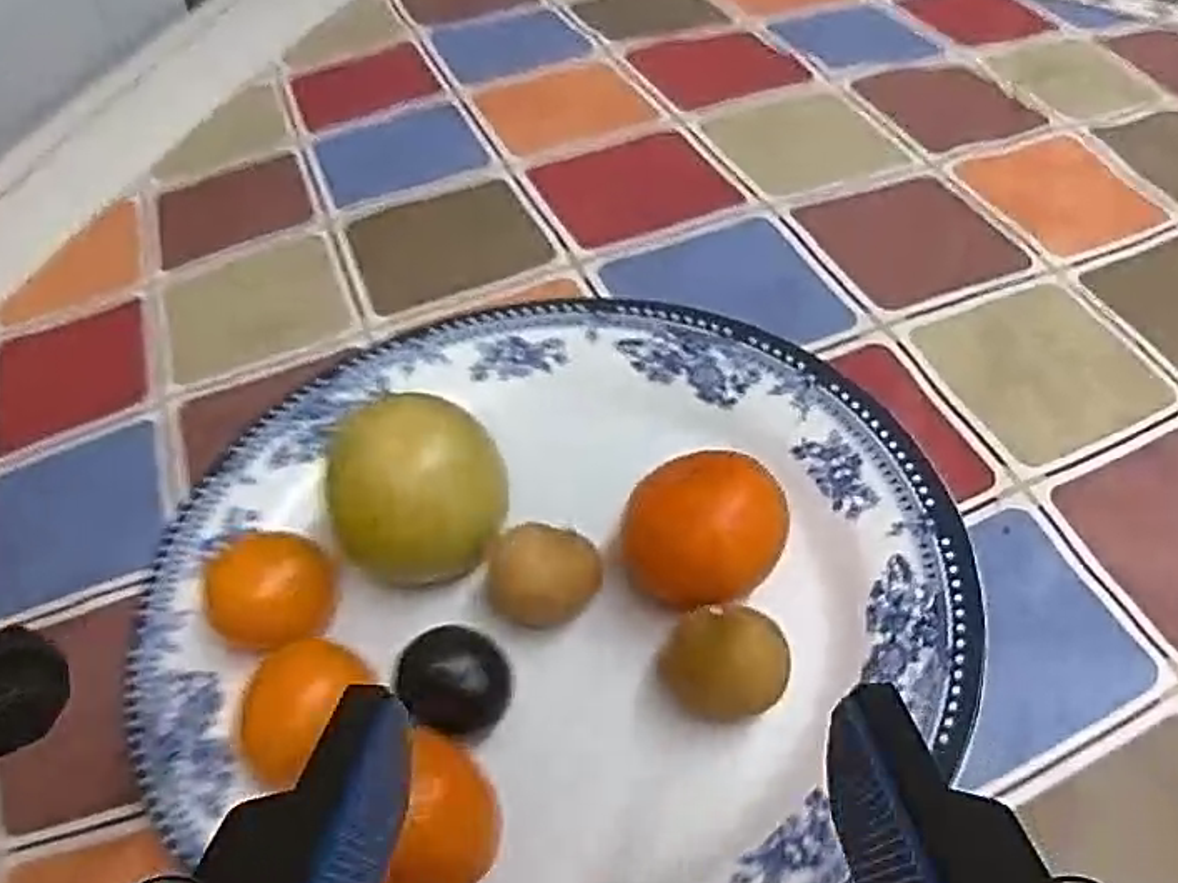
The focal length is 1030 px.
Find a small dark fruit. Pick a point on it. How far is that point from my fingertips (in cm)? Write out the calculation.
Where the fingertips would meet: pixel (627, 717), depth ≈ 12.9 cm
Small dark fruit: pixel (450, 680), depth ≈ 22.6 cm
Ahead = object depth - fingertip depth = 22.6 - 12.9 = 9.7 cm
Right of the fingertips ≈ -3.9 cm
Down from the fingertips ≈ 1.9 cm
Distance = √(ahead² + right² + down²) = √(9.7² + (-3.9)² + 1.9²) = 10.6 cm
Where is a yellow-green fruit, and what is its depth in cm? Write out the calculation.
Position in the image: (414, 468)
Opposite edges: (415, 394), (415, 585)
Span in the image = 585 - 394 = 191 px
Physical span ≈ 4.8 cm
Distance = focal length × physical span / span in the image = 1030 × 4.8 / 191 = 25.9 cm
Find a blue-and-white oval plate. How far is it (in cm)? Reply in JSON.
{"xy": [672, 860], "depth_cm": 21.3}
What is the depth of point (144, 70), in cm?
52.5
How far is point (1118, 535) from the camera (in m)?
0.27
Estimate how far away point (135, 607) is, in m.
0.27
